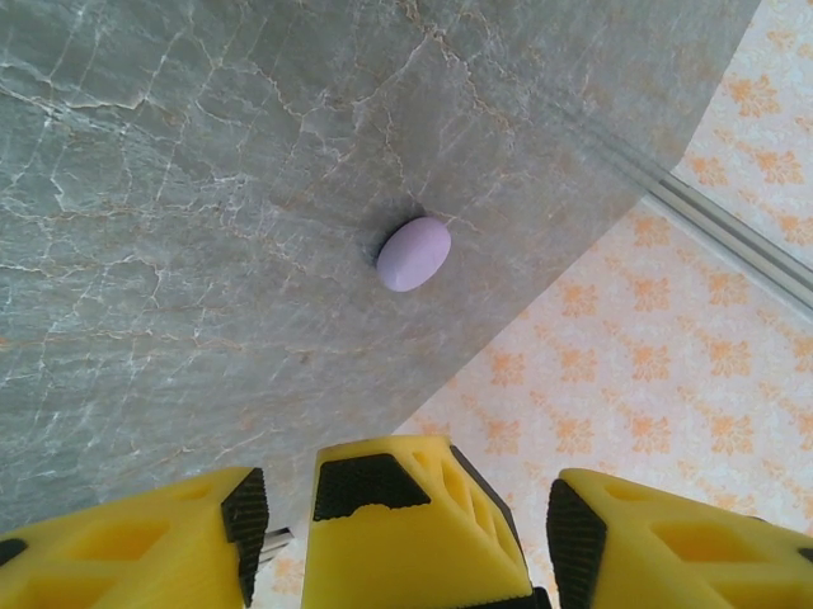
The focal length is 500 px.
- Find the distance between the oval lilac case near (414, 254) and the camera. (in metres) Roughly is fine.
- 0.28 metres.
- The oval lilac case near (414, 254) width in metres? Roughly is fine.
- I'd put it at 0.05 metres.
